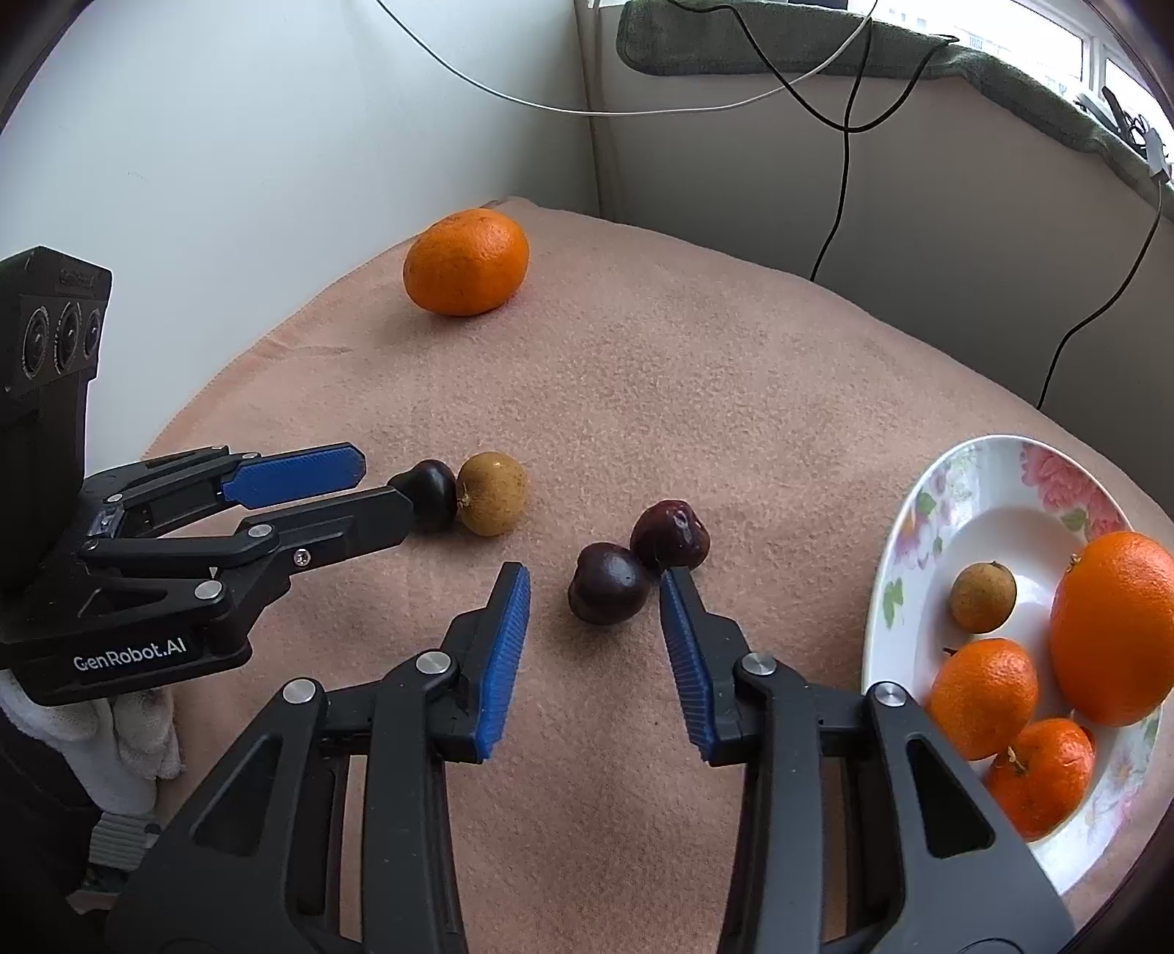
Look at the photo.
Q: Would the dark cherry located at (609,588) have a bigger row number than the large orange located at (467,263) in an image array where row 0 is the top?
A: Yes.
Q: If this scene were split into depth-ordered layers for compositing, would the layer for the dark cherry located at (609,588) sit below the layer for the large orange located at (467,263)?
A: No.
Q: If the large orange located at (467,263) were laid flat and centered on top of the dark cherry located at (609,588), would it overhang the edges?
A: Yes.
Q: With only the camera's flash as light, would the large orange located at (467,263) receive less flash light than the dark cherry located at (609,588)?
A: Yes.
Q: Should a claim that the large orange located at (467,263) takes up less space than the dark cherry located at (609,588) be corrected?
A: Yes.
